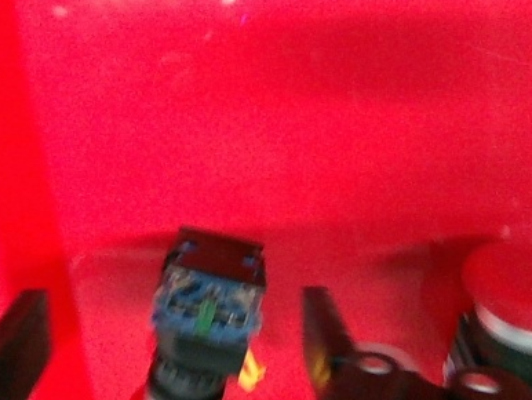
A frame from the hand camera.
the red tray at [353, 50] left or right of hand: right
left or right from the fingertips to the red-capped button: right
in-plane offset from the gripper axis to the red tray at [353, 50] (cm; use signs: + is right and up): 6, 9
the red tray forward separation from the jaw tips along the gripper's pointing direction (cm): 2
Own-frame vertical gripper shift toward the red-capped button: up
